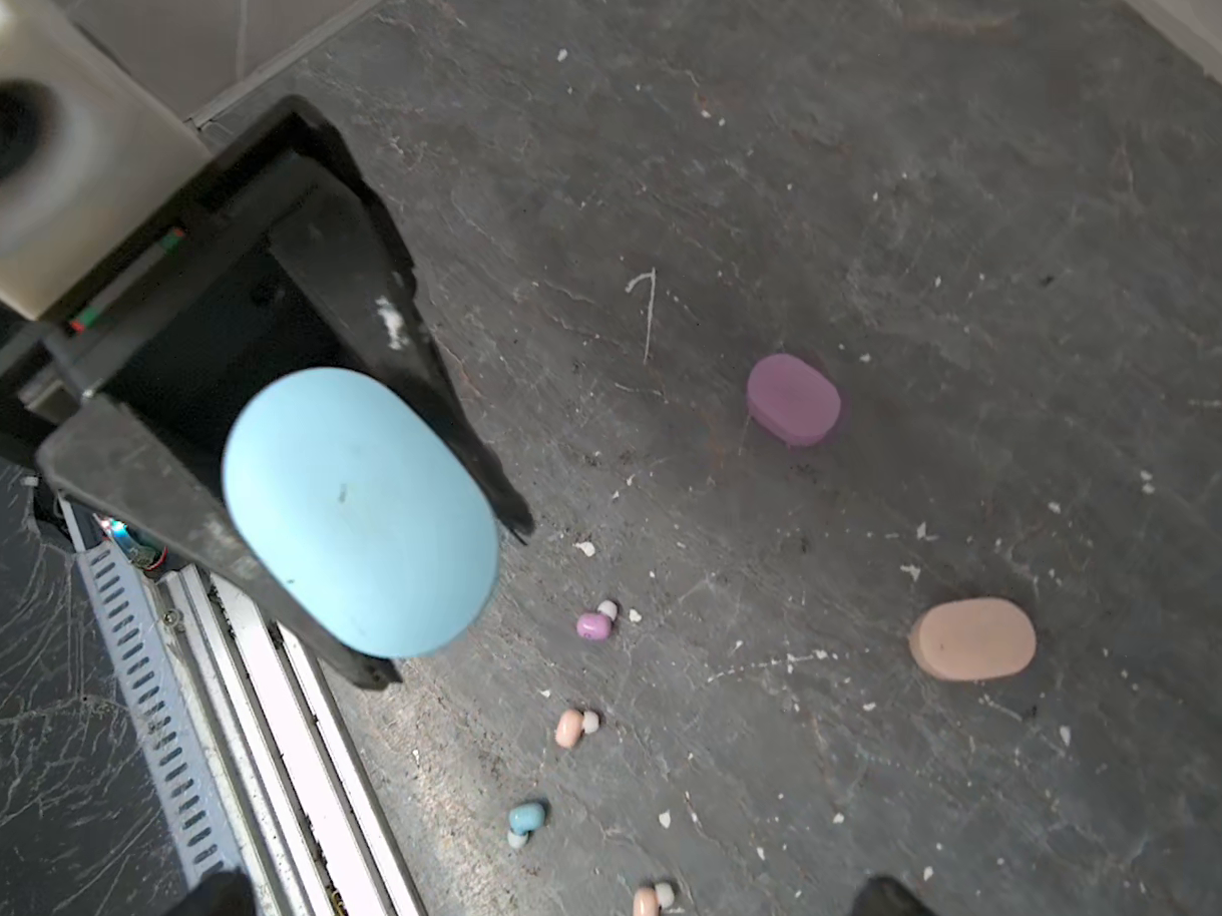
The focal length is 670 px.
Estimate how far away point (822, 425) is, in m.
0.412
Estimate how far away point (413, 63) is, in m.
0.558
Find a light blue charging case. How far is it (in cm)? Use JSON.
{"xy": [358, 506], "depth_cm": 12.9}
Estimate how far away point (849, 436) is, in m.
0.431
